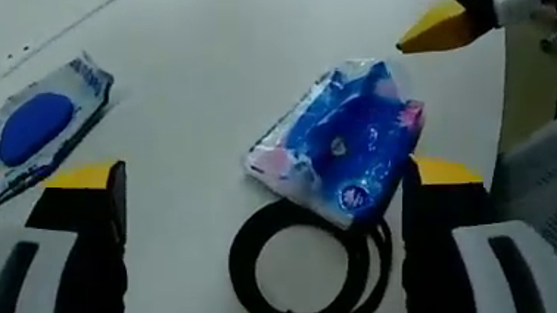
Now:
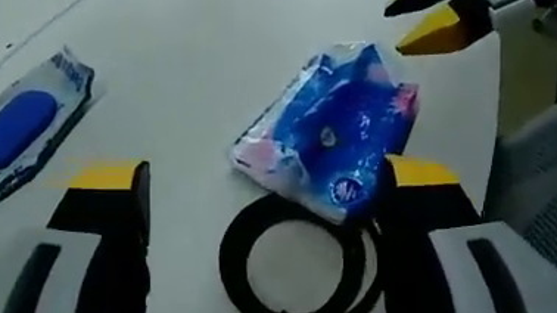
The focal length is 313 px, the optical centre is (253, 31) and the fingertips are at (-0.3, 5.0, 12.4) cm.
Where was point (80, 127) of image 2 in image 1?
[95, 130]
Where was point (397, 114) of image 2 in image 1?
[403, 128]
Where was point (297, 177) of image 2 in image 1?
[308, 183]
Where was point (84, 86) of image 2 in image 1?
[103, 91]
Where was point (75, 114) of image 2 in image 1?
[93, 117]
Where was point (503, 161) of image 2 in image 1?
[502, 178]
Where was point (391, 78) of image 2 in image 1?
[399, 95]
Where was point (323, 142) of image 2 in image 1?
[333, 151]
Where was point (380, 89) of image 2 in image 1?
[388, 104]
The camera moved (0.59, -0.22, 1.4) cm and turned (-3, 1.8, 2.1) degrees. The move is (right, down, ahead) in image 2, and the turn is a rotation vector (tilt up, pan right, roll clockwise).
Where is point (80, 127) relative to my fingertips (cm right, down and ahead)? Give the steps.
Match in image 1: (95, 130)
Lens distortion: too large to triangulate
Depth by eye ≈ 26.4 cm
Right of the camera ≈ -17.1 cm
Down from the camera ≈ 9.4 cm
Offset = (right, down, depth) − fingertips = (-17.1, 9.4, 26.4) − (-0.3, 5.0, 12.4) = (-16.8, 4.4, 14.0) cm
Between the fingers? no
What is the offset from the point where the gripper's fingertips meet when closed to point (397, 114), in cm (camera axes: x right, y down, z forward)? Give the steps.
Match in image 1: (403, 128)
Lens distortion: too large to triangulate
Depth by eye ≈ 21.6 cm
Right of the camera ≈ 11.0 cm
Down from the camera ≈ 6.3 cm
Offset = (right, down, depth) − fingertips = (11.0, 6.3, 21.6) − (-0.3, 5.0, 12.4) = (11.3, 1.3, 9.2) cm
Between the fingers? no
